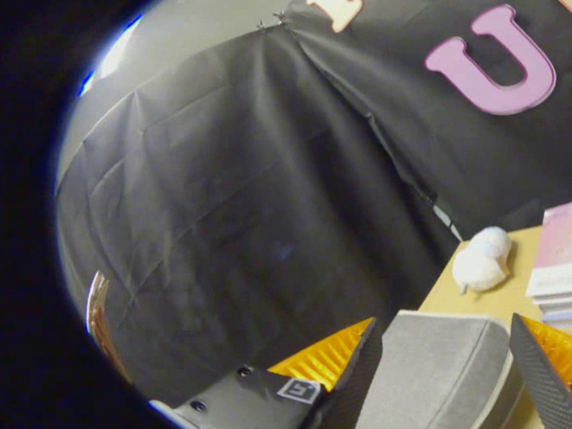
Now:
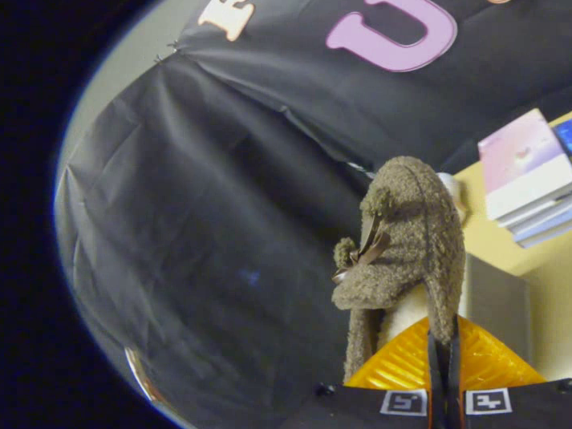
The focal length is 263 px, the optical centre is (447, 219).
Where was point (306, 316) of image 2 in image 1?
[314, 315]
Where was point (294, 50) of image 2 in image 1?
[393, 60]
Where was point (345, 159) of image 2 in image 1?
[412, 183]
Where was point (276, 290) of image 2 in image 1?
[297, 283]
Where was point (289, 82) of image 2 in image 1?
[384, 93]
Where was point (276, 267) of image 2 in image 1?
[307, 263]
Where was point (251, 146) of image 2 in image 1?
[328, 142]
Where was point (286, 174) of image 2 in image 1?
[351, 180]
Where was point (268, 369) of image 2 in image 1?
[254, 347]
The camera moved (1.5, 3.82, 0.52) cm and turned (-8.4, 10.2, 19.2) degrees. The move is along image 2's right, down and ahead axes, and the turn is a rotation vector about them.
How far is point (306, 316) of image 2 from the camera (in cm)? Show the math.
Same point in image 1: (314, 315)
Lens distortion: too large to triangulate
Estimated depth ≈ 58.0 cm
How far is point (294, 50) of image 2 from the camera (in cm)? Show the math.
Same point in image 1: (393, 60)
Lens distortion: too large to triangulate
Estimated depth ≈ 48.1 cm
